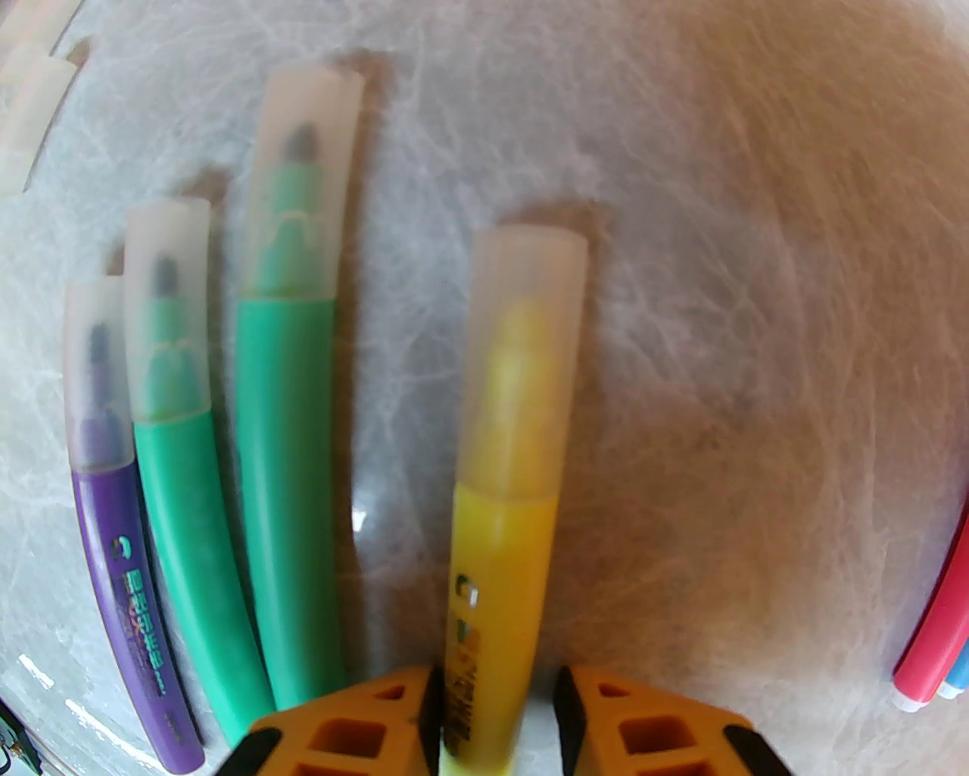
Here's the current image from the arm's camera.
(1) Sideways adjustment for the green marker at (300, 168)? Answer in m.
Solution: 0.031 m left, more or less.
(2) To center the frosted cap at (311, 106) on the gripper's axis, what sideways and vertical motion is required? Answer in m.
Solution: 0.030 m left and 0.098 m up to line up with the frosted cap at (311, 106).
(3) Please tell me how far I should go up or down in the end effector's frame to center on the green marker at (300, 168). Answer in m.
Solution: The up/down move of the end effector in its own frame that lines it up with the green marker at (300, 168) is 0.088 m up.
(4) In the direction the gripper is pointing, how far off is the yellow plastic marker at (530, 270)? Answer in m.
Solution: 0.010 m more.
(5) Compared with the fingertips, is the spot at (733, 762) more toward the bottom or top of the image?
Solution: The spot at (733, 762) is nearer the bottom of the image than the fingertips.
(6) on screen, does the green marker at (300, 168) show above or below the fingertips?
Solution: In the camera image, the green marker at (300, 168) is above the fingertips.
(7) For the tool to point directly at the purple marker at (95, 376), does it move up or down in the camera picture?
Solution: Up from the camera's view.
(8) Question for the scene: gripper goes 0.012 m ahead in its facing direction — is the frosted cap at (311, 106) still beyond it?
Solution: Yes
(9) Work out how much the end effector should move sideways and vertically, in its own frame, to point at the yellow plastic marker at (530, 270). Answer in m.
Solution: Aligning the claw with the yellow plastic marker at (530, 270) in the gripper's frame takes 0.003 m right and 0.071 m up.
